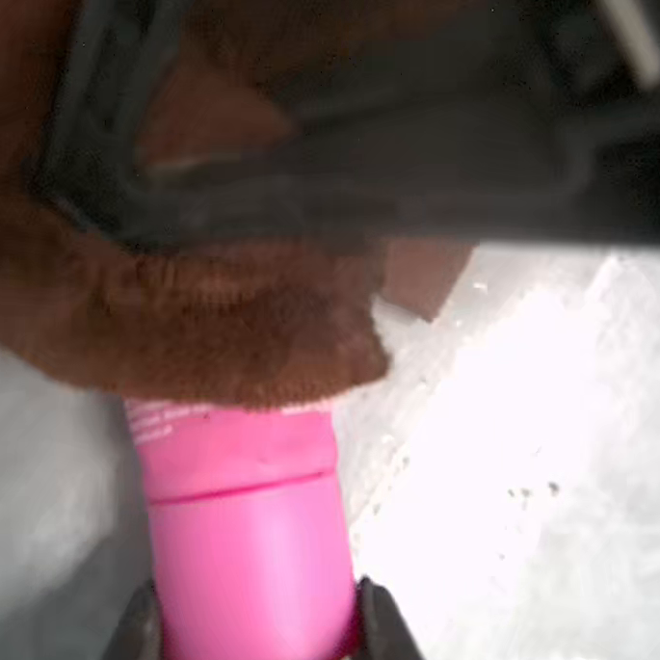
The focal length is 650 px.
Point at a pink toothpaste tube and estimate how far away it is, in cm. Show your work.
Position in the image: (248, 523)
Edges: (152, 554), (345, 524)
Size in the image = √((345 - 152)² + (554 - 524)²) = 195 px
Real size ≈ 2.9 cm
Depth = focal length · real size / size in the image = 650 · 2.9 / 195 = 9.7 cm
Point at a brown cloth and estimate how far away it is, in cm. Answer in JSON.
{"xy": [241, 323], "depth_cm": 9.4}
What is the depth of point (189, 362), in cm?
9.3
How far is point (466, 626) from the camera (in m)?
0.113
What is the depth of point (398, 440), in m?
0.117
